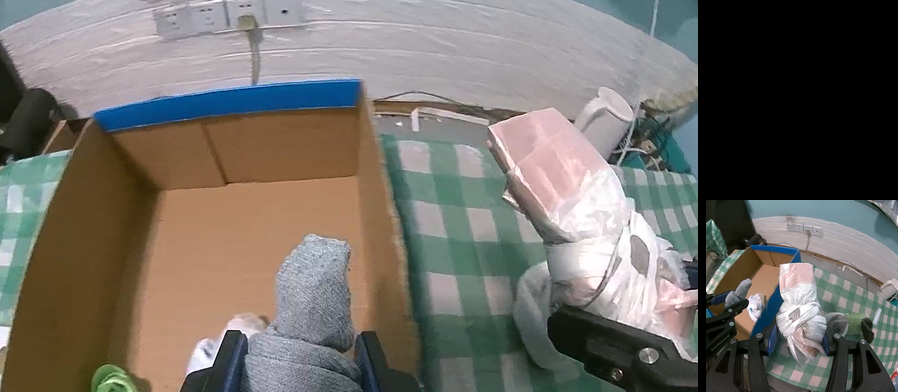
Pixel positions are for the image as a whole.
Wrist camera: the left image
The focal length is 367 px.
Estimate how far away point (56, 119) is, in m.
0.82
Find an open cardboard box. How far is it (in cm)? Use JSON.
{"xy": [157, 255], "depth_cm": 31.3}
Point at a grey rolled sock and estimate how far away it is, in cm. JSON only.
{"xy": [309, 350], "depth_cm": 10.1}
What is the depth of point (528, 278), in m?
0.25
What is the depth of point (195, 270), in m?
0.30
